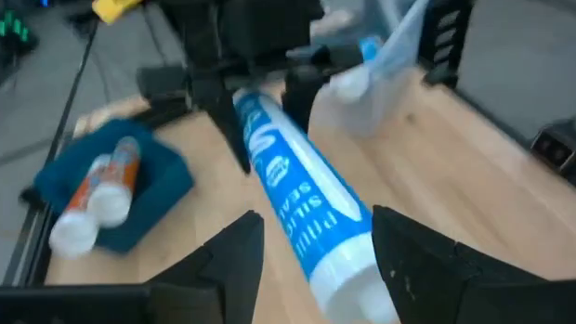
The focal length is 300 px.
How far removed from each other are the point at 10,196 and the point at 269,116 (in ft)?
8.488

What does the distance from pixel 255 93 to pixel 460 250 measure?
8.61 inches

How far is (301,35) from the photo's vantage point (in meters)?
0.196

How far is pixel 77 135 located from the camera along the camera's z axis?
0.707m

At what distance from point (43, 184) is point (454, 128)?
680 mm

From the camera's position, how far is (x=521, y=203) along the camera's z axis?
0.360m

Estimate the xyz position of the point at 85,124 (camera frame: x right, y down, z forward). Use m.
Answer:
(-0.498, -0.092, 0.735)

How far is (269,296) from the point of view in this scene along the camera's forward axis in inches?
14.29

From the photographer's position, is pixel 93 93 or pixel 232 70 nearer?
pixel 232 70

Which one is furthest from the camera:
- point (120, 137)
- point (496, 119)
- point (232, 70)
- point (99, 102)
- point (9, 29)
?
point (9, 29)

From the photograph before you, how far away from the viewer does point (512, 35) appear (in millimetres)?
1864

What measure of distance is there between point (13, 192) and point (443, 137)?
2.649 metres

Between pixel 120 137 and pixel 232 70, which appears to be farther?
pixel 120 137

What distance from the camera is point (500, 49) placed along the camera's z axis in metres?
1.810

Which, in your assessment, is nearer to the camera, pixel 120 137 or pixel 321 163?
pixel 321 163

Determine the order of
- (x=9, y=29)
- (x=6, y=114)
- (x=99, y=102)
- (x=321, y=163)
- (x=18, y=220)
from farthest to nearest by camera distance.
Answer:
(x=9, y=29)
(x=6, y=114)
(x=99, y=102)
(x=18, y=220)
(x=321, y=163)

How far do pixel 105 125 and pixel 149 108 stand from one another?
0.439ft

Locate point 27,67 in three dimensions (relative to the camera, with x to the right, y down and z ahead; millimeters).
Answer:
(-3106, -1129, 3547)

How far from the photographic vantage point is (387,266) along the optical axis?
0.296 ft

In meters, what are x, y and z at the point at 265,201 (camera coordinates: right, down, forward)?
(-0.034, 0.060, 0.454)

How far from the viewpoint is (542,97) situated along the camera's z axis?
1.483m

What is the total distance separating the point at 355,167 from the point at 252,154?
0.884 feet

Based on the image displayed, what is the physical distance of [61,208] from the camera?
0.475 m
